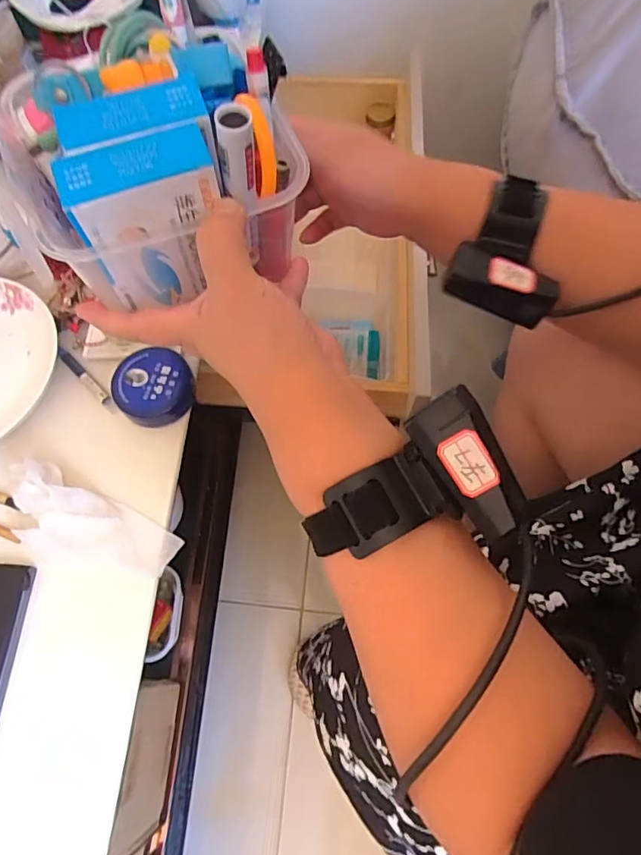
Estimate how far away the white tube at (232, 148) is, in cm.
25.3
